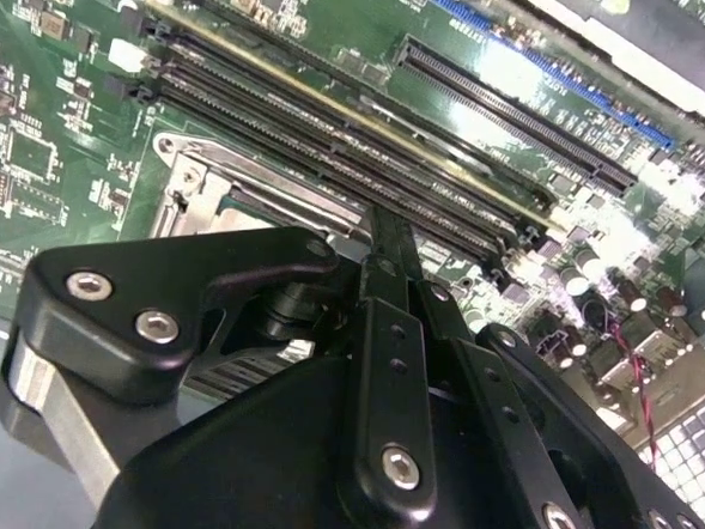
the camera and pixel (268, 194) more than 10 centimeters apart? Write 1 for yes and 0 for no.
1
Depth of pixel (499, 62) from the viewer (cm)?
about 15.1 centimeters
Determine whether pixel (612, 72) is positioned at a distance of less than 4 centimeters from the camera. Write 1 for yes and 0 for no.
0
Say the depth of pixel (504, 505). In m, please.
about 0.069 meters
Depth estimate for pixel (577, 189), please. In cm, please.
about 17.1 centimeters
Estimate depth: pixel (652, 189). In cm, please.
about 17.0 centimeters
